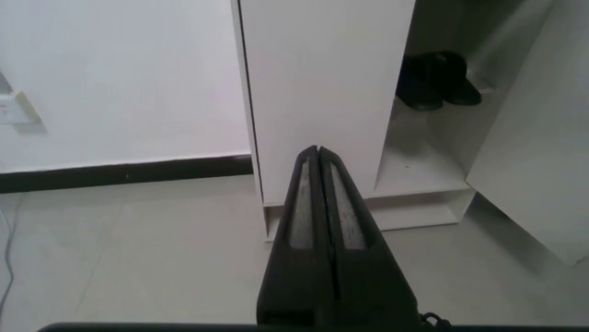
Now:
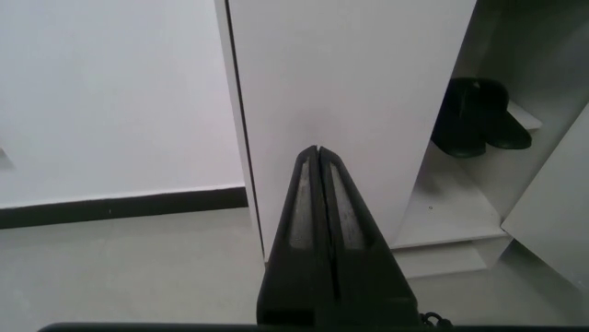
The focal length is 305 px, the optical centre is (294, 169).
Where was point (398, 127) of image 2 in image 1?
[369, 81]
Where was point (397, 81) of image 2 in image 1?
[365, 42]
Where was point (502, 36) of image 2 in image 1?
[465, 18]
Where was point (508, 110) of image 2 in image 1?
[466, 77]
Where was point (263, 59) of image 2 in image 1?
[264, 21]
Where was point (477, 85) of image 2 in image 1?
[440, 57]
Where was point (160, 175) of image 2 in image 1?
[172, 142]
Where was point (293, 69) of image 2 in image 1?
[286, 30]
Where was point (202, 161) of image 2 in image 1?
[210, 130]
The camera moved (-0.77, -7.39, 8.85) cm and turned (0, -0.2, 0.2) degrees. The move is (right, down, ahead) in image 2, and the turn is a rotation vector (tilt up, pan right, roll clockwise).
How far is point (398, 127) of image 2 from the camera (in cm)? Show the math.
In image 1: (369, 81)
Lens distortion: small
Without the rotation = (369, 81) rotated by (0, 0.2, -0.2) degrees = (370, 81)
Disparity in y = 81 - 127 = -46 px
Pixels from centre = 81 - 169 = -88 px
Depth = (focal length · move down - pixels from centre · move ahead) / disparity = (305 · (-7.39) - (-88) · 8.85) / (-46) = (-2253.95 - (-778.8)) / (-46) = -1475.15 / (-46) = 32.1 cm
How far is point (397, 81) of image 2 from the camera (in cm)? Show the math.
In image 1: (365, 42)
Lens distortion: small
Without the rotation = (365, 42) rotated by (0, 0.2, -0.2) degrees = (366, 42)
Disparity in y = 42 - 81 = -39 px
Pixels from centre = 42 - 169 = -127 px
Depth = (focal length · move down - pixels from centre · move ahead) / disparity = (305 · (-7.39) - (-127) · 8.85) / (-39) = (-2253.95 - (-1123.95)) / (-39) = -1130 / (-39) = 29.0 cm
